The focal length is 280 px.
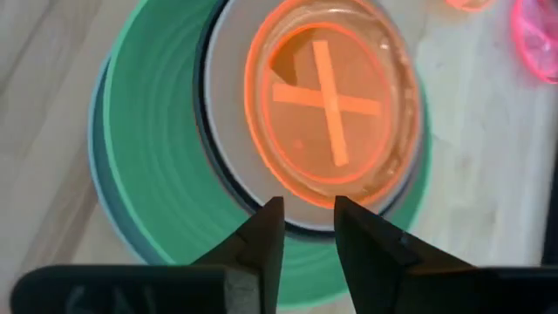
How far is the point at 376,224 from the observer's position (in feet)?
0.260

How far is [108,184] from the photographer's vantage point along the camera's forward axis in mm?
170

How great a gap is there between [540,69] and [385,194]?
0.376m

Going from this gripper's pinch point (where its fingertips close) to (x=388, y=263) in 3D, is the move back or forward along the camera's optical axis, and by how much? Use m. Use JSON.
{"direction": "back", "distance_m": 0.046}

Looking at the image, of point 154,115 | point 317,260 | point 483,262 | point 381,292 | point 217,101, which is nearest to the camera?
point 381,292

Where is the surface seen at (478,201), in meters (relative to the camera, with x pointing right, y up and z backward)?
(0.237, -0.052, -0.335)

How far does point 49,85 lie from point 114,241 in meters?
0.110

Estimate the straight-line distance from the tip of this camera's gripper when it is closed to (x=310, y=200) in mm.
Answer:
79

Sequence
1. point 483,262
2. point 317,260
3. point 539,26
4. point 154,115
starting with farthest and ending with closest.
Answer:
point 539,26 > point 483,262 > point 317,260 > point 154,115

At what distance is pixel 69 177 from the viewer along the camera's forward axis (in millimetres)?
182

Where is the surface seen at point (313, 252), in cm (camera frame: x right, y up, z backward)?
(2.5, -7.0, -21.0)

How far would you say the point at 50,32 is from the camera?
18.3 cm

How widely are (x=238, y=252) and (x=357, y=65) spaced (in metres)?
0.197

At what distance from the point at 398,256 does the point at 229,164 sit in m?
0.114

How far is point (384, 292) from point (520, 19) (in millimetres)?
498

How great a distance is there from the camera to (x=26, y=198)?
17.3 centimetres

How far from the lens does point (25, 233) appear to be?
17.1 cm

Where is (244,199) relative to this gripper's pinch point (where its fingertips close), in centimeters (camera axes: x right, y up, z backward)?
(-3.1, -0.5, -5.3)

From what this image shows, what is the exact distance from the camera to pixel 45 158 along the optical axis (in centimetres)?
17.7

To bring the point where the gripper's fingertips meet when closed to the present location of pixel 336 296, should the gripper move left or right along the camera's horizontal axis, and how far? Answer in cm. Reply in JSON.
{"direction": "right", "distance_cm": 2.8}

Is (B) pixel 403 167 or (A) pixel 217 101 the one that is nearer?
(A) pixel 217 101

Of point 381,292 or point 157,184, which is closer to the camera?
point 381,292

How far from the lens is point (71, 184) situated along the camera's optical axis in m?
0.182

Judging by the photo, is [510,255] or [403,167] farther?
[510,255]

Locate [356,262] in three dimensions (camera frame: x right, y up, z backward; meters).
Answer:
(0.022, -0.030, -0.081)

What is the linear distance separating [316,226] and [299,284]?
0.141 ft

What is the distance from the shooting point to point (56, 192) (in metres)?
0.179
